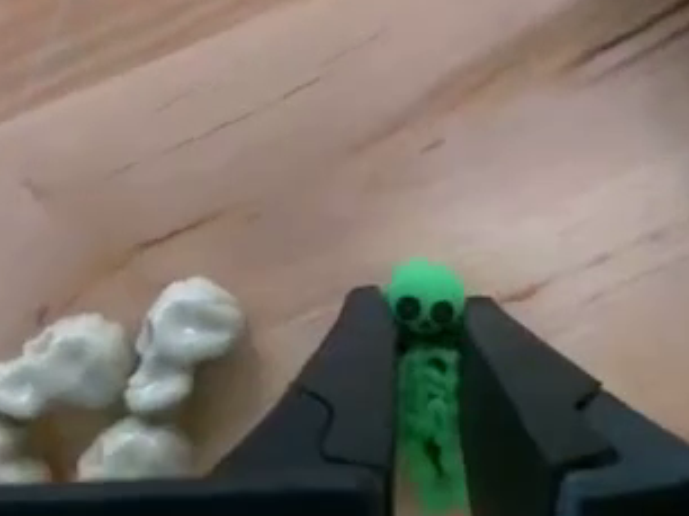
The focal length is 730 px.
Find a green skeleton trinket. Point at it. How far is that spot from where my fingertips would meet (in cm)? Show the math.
Where the fingertips would meet: at (440, 325), depth ≈ 10.9 cm
Green skeleton trinket: at (419, 359), depth ≈ 8.4 cm
Ahead = object depth - fingertip depth = 8.4 - 10.9 = -2.5 cm
Right of the fingertips ≈ -0.5 cm
Down from the fingertips ≈ 0.0 cm
Distance = √(ahead² + right² + down²) = √((-2.5)² + (-0.5)² + 0.0²) = 2.5 cm
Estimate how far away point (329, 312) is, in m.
0.096
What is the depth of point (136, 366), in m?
0.092
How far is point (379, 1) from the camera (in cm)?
9.6
